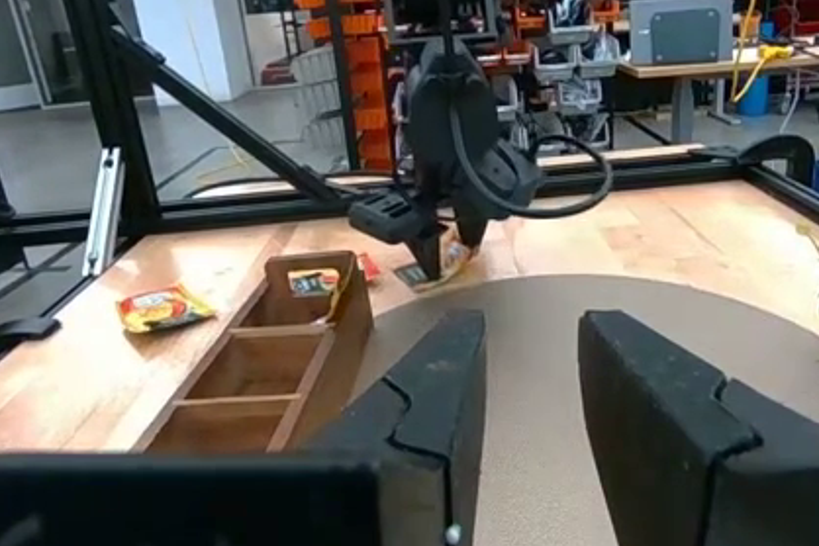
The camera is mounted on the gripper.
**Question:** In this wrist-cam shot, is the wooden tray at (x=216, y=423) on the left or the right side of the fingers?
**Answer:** left

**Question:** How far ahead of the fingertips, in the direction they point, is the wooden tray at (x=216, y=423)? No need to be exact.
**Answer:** approx. 18 cm

